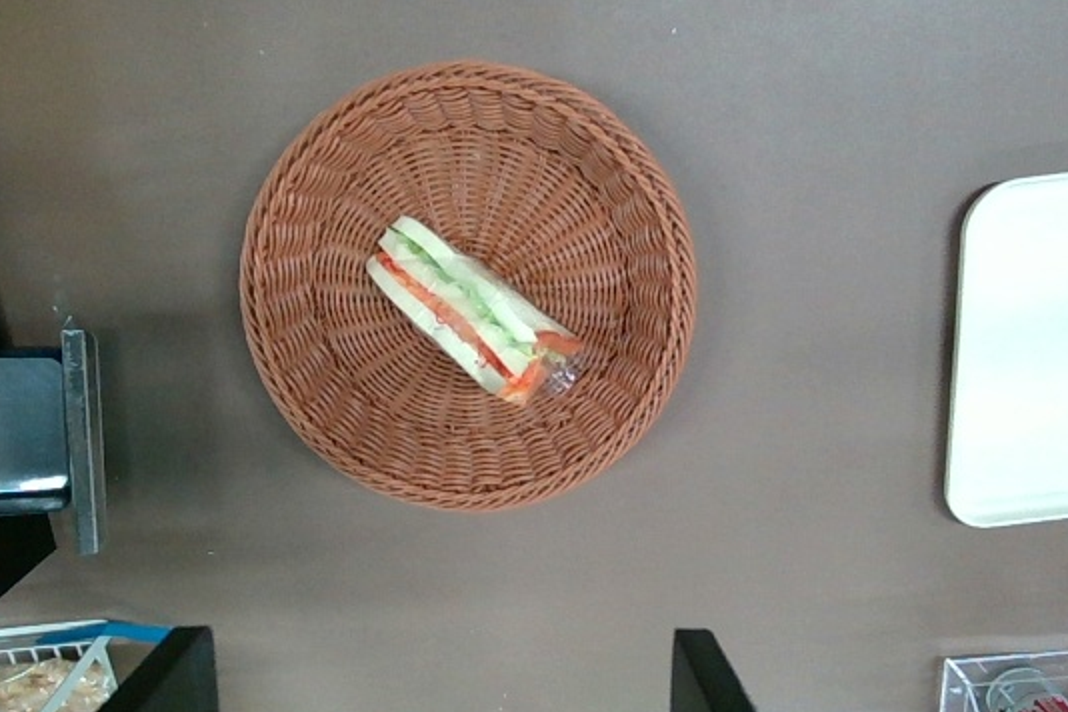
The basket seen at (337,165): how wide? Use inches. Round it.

11

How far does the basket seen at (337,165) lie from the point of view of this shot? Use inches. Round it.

20

